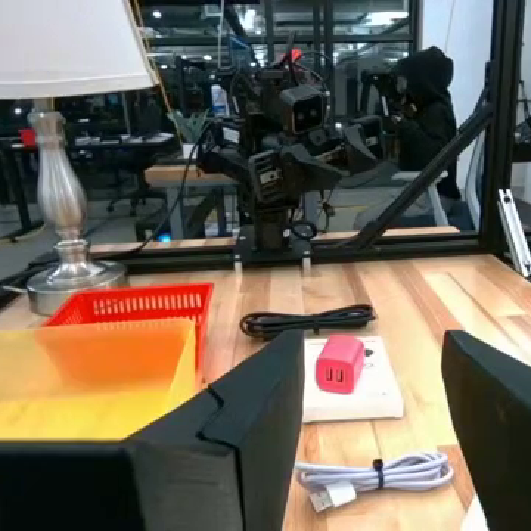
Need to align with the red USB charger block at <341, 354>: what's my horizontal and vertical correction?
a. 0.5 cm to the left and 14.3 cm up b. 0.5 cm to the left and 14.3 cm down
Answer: b. 0.5 cm to the left and 14.3 cm down
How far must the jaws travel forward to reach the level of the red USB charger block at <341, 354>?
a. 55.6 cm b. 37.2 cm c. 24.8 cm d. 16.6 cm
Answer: c. 24.8 cm
